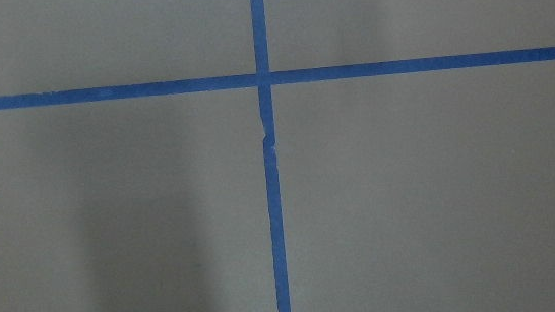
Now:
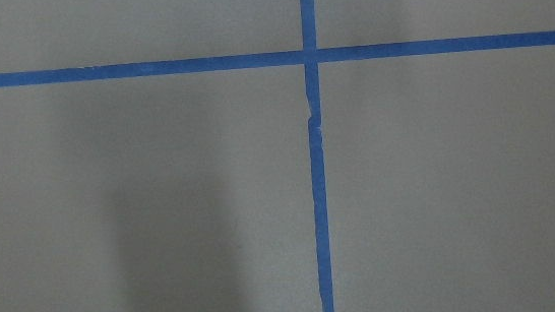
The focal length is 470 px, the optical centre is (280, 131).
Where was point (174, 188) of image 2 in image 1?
[134, 208]
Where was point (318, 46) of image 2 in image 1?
[271, 69]
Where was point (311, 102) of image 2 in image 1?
[265, 123]
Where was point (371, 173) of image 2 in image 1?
[324, 190]
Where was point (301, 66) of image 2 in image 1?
[255, 89]
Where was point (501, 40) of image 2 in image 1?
[444, 61]
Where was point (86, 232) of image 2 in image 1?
[49, 253]
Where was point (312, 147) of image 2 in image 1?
[267, 166]
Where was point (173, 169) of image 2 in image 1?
[133, 190]
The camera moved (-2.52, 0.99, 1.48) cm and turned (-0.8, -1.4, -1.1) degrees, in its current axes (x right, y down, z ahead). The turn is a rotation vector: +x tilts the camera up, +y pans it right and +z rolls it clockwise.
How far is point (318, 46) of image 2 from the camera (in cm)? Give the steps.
In image 1: (271, 69)
Lens distortion: small
With the camera's turn undone = (271, 69) rotated by (0.8, 1.4, 1.1) degrees = (284, 62)
Shift in x = 284 - 318 = -34 px
Pixels from centre = 284 - 280 = 4 px
Depth = (focal length * move right - pixels from centre * move ahead) / shift = (470 * (-2.52) - 4 * 1.48) / (-34) = (-1184.4 - 5.92) / (-34) = -1190.32 / (-34) = 35.0 cm
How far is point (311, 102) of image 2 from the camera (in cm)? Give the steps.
In image 1: (265, 123)
Lens distortion: small
With the camera's turn undone = (265, 123) rotated by (0.8, 1.4, 1.1) degrees = (277, 116)
Shift in x = 277 - 311 = -34 px
Pixels from centre = 277 - 280 = -3 px
Depth = (focal length * move right - pixels from centre * move ahead) / shift = (470 * (-2.52) - (-3) * 1.48) / (-34) = (-1184.4 - (-4.44)) / (-34) = -1179.96 / (-34) = 34.7 cm
